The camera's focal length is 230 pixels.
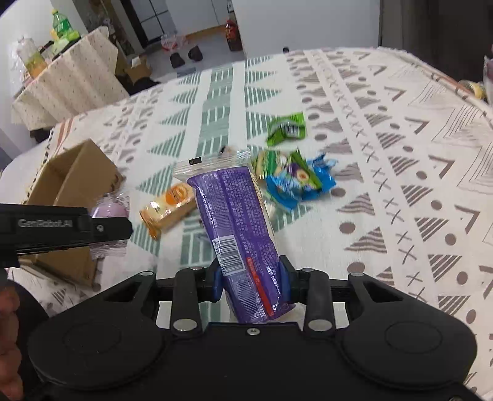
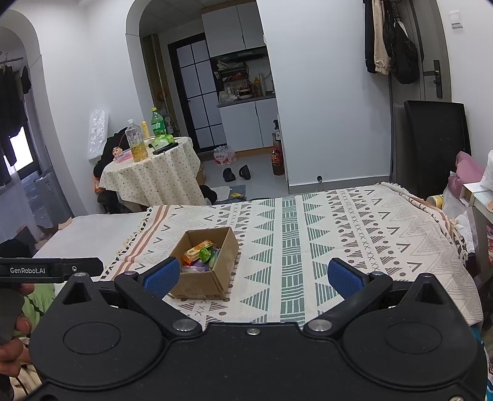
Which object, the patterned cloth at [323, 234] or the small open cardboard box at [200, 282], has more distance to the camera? patterned cloth
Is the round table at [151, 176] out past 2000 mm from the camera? No.
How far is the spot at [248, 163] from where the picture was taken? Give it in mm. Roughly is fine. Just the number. 2771
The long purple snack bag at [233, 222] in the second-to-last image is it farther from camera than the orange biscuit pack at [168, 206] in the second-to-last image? No.
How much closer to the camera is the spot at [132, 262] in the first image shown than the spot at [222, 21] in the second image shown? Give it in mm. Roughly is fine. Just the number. 2026
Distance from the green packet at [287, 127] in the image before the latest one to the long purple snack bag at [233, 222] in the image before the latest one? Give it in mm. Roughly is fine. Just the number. 217
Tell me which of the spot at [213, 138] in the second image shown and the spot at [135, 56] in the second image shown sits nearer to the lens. spot at [135, 56] in the second image shown
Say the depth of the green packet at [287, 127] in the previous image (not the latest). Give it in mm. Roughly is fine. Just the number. 303
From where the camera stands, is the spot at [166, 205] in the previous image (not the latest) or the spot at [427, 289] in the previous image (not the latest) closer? spot at [427, 289] in the previous image (not the latest)
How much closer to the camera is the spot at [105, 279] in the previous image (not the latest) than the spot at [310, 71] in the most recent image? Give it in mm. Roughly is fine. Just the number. 1200
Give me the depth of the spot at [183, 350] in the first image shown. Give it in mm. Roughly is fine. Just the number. 47
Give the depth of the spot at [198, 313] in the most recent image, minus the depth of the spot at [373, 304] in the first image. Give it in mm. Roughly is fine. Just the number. 438
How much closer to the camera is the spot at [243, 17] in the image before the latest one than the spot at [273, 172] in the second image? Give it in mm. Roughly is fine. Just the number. 1365
